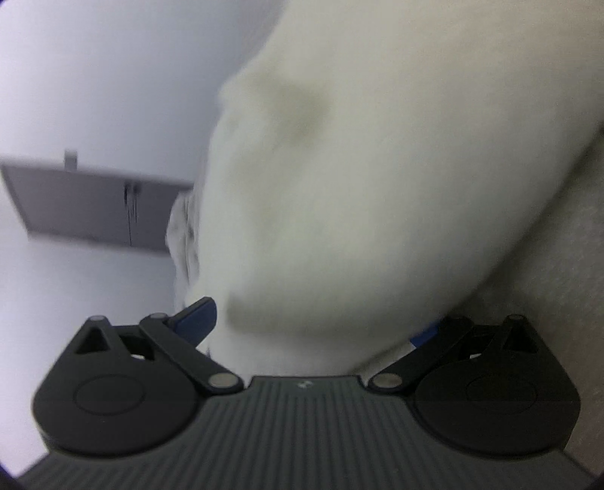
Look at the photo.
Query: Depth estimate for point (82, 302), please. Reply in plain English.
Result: Approximately 1.58 meters.
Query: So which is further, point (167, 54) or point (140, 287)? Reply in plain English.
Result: My answer is point (140, 287).
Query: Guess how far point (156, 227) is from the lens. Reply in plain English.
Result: It's about 1.81 meters away.
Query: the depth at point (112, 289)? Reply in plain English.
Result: The depth is 1.78 meters.
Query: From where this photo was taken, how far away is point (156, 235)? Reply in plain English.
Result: About 1.89 meters from the camera.
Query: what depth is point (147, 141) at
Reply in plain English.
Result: The camera is 1.18 meters from point (147, 141).
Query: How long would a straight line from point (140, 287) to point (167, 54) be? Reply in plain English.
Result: 1.78 meters
